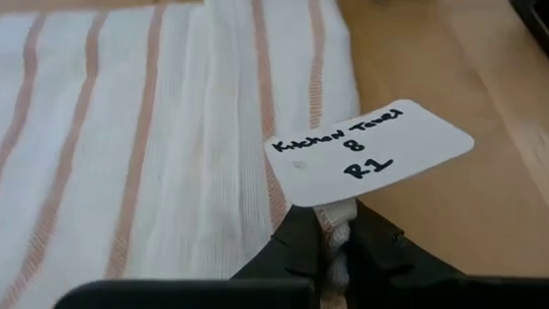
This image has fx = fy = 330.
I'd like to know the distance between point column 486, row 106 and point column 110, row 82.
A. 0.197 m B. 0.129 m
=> A. 0.197 m
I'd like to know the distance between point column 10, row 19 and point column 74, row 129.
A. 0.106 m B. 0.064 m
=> A. 0.106 m
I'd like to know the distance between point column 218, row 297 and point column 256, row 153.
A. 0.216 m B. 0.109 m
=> B. 0.109 m
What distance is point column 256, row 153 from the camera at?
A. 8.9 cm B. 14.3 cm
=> B. 14.3 cm
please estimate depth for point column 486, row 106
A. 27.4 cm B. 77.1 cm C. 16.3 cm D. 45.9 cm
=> C. 16.3 cm
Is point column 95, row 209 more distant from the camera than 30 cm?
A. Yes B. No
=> B. No
